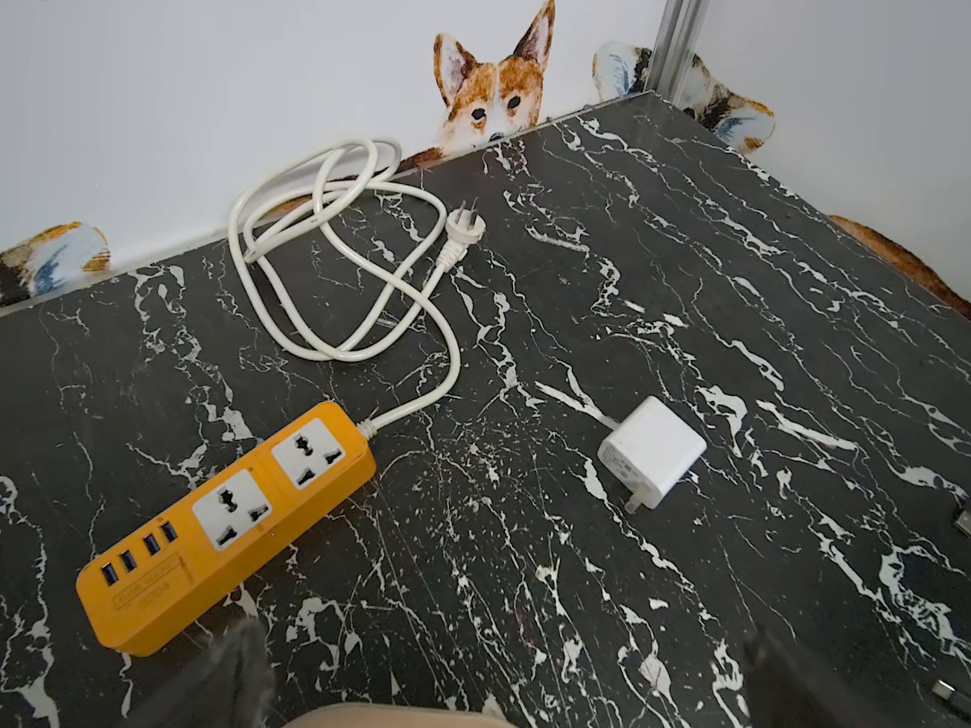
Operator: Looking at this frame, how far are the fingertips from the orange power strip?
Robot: 9.5 inches
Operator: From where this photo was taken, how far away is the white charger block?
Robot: 12.7 inches
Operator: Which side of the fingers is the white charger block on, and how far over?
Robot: 3.7 inches right
